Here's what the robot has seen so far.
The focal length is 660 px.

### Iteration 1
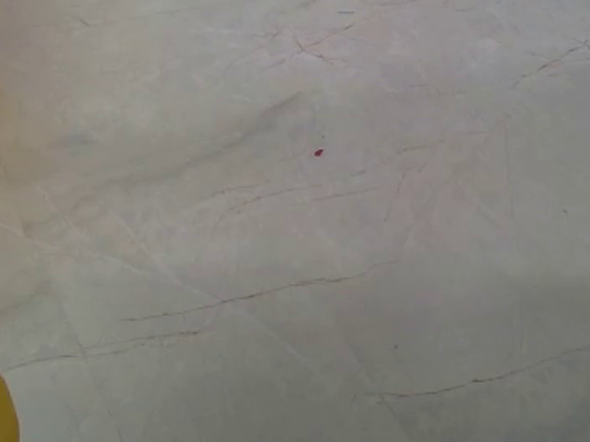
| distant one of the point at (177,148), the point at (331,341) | the point at (177,148) |
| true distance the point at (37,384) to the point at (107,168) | 2.7 inches |

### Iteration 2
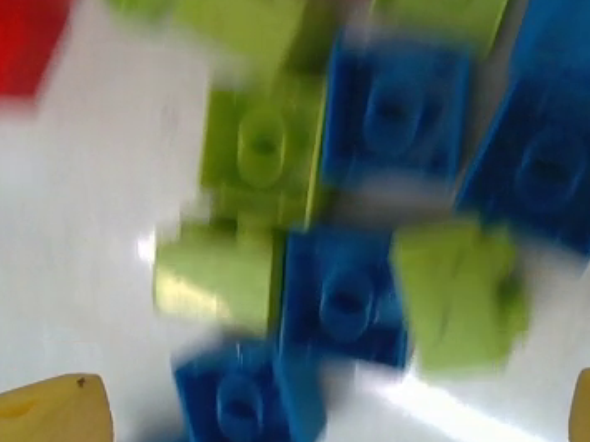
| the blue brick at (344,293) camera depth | 6.4 inches |
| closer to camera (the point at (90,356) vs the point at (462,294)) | the point at (462,294) |
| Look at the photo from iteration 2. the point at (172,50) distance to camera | 7.5 inches |

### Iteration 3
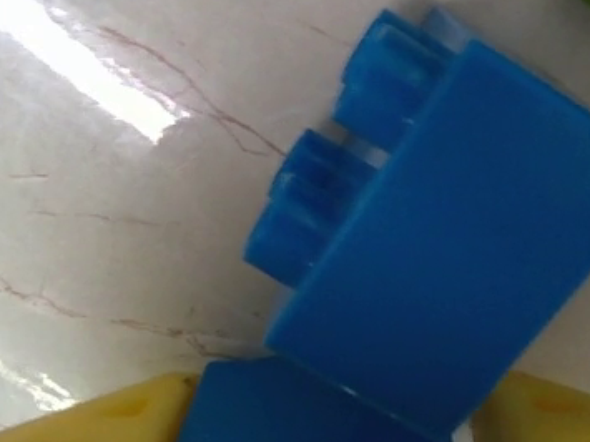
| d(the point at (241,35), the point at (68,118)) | 1.0 inches |
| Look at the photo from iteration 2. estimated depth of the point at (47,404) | 3.3 inches |

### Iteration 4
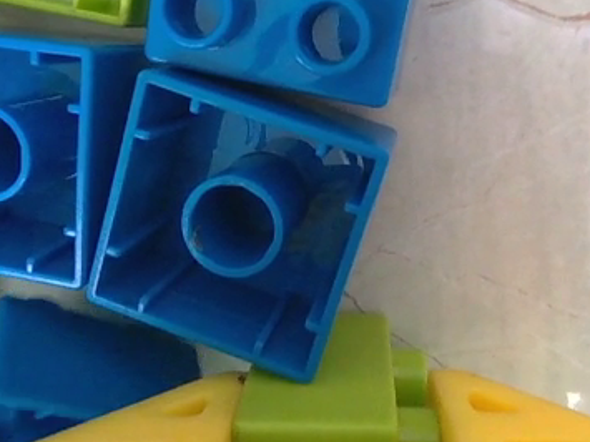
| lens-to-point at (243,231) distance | 3.6 inches |

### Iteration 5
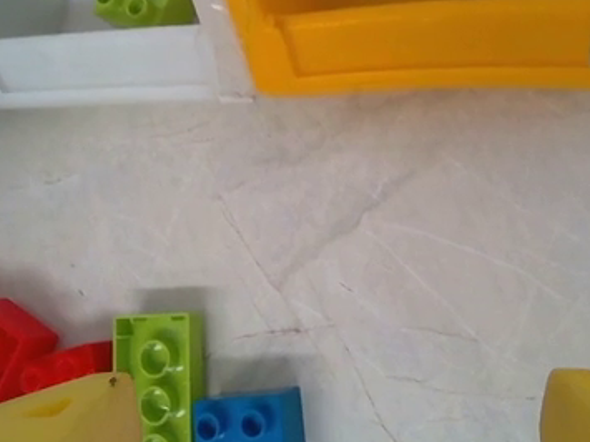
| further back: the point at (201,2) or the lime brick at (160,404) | the lime brick at (160,404) |
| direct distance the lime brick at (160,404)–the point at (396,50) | 5.9 inches |
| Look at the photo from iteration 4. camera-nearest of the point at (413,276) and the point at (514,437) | the point at (514,437) |

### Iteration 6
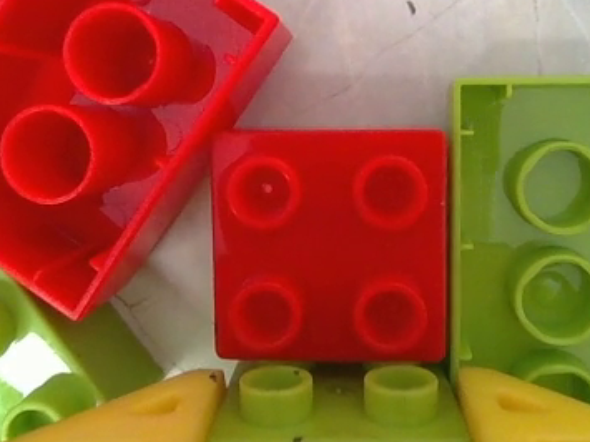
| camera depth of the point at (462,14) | 3.9 inches |
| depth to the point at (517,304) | 3.9 inches |
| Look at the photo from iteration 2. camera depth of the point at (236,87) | 6.4 inches |
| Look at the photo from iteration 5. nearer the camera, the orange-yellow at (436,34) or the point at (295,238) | the orange-yellow at (436,34) |
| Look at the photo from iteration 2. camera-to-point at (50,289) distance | 8.6 inches |
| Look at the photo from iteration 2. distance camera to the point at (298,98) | 6.2 inches |
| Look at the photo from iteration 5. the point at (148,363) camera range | 9.6 inches |
